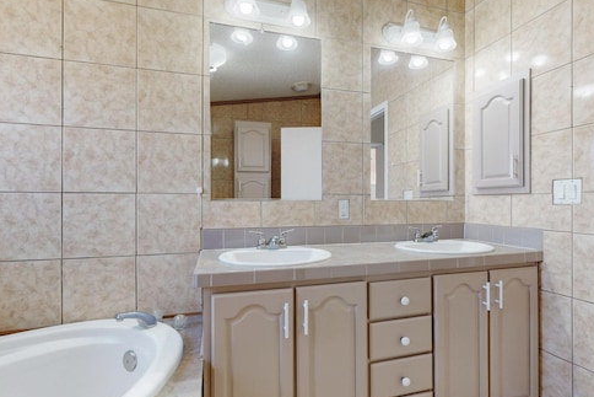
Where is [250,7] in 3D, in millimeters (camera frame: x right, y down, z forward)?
(-231, -973, 1765)

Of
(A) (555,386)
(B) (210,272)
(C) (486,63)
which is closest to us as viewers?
(B) (210,272)

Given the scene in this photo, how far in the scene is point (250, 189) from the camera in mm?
1869

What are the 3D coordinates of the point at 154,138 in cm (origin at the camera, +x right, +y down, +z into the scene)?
(-71, -30, 173)

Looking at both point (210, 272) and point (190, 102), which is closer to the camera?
point (210, 272)

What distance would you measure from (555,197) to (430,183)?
69 centimetres

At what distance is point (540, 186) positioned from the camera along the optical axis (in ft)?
5.45

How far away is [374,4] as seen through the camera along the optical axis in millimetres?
2068

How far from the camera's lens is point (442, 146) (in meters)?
2.16

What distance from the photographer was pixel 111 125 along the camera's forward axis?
1680mm

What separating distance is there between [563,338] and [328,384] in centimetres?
117

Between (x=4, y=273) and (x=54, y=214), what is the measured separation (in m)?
0.32

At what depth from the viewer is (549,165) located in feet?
5.30

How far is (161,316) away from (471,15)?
2.58 m

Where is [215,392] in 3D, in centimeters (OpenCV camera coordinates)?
(-29, 69, 119)

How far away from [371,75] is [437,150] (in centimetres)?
64

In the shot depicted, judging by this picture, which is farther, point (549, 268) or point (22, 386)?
point (549, 268)

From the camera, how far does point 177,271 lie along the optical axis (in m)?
1.75

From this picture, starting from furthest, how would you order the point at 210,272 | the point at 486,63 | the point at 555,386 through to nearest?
the point at 486,63, the point at 555,386, the point at 210,272

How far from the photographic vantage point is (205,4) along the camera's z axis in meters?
1.82

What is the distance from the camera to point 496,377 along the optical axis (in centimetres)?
155

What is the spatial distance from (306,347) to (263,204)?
0.83 m
